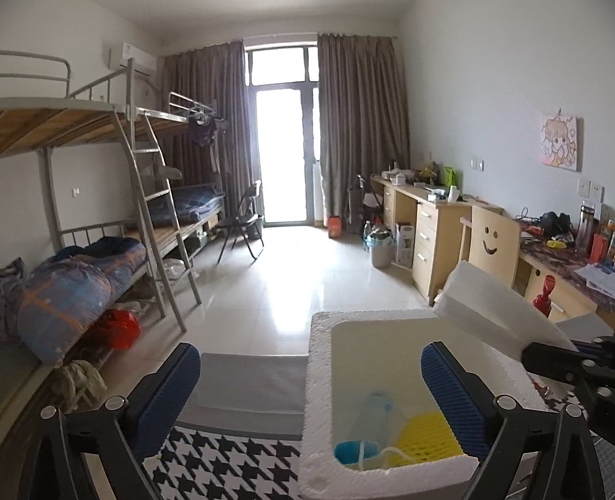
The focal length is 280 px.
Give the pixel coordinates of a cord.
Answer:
[361, 454]

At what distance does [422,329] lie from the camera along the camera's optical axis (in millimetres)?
241

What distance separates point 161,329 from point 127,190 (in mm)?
1986

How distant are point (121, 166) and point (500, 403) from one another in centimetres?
347.5

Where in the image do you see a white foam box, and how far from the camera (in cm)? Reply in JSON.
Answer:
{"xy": [316, 401], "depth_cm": 16.0}

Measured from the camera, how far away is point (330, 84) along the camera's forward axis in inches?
123.50

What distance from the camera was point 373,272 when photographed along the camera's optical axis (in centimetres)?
245.8

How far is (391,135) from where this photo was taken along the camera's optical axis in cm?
336.7

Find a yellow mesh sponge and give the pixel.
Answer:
(428,439)

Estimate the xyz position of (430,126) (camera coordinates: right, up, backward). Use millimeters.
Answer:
(1365, 1402, -2660)

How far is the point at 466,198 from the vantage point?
189.2 cm

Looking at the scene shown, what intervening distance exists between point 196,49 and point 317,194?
2.816 metres

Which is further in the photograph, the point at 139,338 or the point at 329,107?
the point at 329,107

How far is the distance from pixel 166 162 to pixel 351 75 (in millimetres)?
2779

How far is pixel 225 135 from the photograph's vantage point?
3.249m

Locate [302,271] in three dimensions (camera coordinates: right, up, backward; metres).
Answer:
(-0.045, -0.200, -2.536)

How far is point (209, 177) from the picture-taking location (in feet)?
11.225

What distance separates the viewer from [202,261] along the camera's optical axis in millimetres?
2831

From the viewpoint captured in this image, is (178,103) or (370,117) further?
(370,117)

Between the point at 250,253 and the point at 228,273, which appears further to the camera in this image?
the point at 250,253
